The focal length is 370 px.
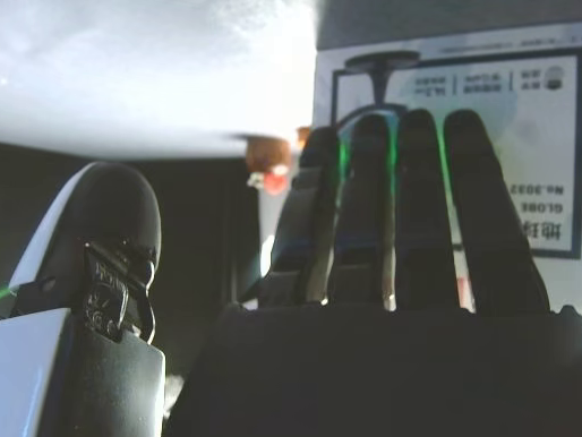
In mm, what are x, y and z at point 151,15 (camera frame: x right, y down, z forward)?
(-72, -105, 188)

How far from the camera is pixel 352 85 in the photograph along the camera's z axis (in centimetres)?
20.0

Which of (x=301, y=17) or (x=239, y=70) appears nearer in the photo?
(x=301, y=17)

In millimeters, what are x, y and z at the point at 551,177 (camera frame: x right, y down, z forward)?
(118, -19, 161)

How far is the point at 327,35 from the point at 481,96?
84 mm

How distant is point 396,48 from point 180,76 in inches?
6.37

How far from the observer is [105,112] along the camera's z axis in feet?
1.323

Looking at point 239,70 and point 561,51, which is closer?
point 561,51

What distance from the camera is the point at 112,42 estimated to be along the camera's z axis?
0.734ft

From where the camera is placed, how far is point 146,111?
38.7cm

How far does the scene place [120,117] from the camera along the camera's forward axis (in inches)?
16.66

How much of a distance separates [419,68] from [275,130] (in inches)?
9.53

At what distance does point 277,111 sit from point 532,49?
8.56 inches

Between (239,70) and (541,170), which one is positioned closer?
(541,170)

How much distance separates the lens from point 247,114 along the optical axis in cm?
36.2

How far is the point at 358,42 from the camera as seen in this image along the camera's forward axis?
7.72 inches

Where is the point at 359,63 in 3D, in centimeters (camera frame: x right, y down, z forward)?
(3.8, -8.5, 19.9)

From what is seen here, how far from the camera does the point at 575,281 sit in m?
0.157

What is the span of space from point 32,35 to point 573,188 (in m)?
0.306

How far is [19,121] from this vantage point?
0.490 m

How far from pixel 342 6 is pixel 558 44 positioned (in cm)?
10.1
